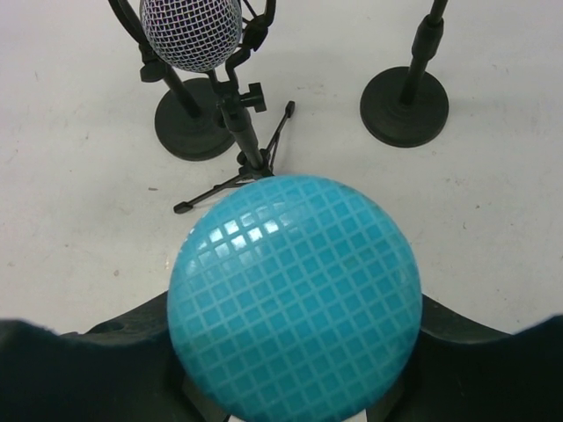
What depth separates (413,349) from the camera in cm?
6.4

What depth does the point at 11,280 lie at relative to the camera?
479 mm

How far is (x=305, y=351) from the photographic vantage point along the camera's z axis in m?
0.072

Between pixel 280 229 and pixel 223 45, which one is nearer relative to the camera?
pixel 280 229

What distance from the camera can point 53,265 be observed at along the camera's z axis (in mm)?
478

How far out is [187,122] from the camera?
0.488 metres

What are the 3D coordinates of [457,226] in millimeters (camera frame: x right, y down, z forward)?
(206, 18, 432)

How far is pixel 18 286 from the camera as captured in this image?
0.476 m

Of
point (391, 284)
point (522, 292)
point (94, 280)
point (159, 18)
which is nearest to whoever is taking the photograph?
point (391, 284)

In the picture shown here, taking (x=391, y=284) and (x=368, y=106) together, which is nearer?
(x=391, y=284)

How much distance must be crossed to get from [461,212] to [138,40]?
0.385 m

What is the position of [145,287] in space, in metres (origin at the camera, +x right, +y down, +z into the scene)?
(-0.159, 0.089, 0.457)

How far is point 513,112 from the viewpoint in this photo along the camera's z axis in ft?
1.514

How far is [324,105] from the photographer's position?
494 mm

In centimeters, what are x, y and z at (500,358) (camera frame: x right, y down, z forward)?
(2.5, 1.7, 4.2)

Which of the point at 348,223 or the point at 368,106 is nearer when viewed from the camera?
the point at 348,223

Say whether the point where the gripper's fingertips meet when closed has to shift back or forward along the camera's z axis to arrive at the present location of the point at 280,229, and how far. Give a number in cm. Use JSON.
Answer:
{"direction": "back", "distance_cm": 7.1}

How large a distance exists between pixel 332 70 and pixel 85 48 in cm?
35.7

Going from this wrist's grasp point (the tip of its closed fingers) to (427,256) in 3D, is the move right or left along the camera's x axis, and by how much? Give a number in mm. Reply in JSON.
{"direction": "right", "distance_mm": 161}

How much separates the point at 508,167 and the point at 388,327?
454mm

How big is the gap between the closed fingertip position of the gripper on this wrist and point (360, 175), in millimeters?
332

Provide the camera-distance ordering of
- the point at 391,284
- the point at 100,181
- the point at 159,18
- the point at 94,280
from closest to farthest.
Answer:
the point at 391,284 < the point at 159,18 < the point at 94,280 < the point at 100,181

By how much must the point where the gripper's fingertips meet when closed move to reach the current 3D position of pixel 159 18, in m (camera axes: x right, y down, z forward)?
(-0.067, -0.114, 0.045)

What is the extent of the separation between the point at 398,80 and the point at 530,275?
0.914 feet

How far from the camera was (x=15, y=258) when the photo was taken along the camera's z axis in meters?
0.486

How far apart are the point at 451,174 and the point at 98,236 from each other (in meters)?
0.438

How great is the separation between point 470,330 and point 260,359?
41 mm
